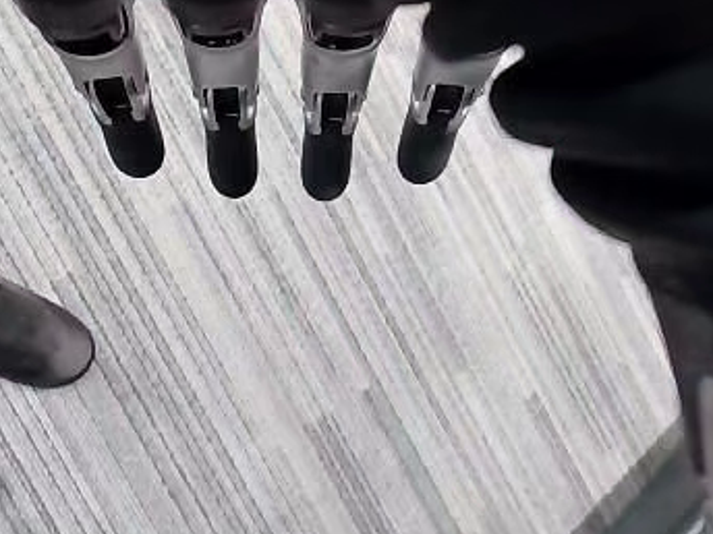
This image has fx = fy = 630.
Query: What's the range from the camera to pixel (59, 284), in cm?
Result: 48.7 cm
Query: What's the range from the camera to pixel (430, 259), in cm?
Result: 68.4 cm
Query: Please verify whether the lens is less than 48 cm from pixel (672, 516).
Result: no
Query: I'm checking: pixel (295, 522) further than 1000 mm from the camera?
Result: no
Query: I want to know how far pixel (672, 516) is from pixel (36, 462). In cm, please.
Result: 59.3 cm
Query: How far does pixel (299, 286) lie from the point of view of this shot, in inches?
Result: 23.4 in
